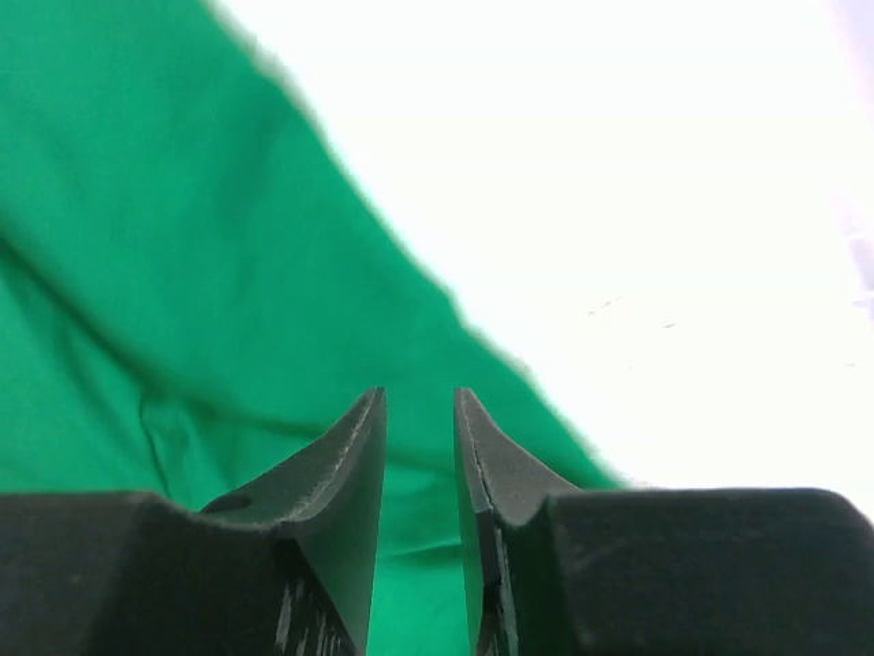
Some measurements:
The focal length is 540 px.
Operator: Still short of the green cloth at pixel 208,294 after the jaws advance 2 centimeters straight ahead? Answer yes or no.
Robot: Yes.
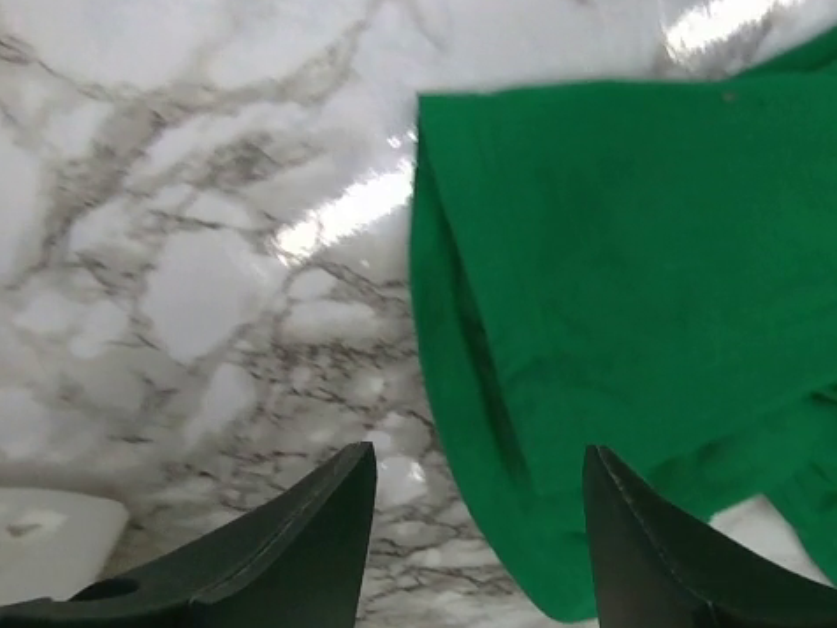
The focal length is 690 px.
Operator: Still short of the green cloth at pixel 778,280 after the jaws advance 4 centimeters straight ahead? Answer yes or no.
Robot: Yes.
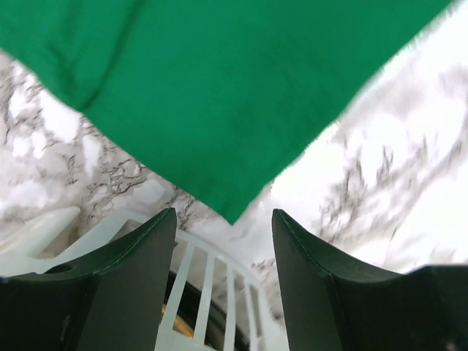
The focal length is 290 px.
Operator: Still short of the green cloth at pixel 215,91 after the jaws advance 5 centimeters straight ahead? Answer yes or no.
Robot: Yes.
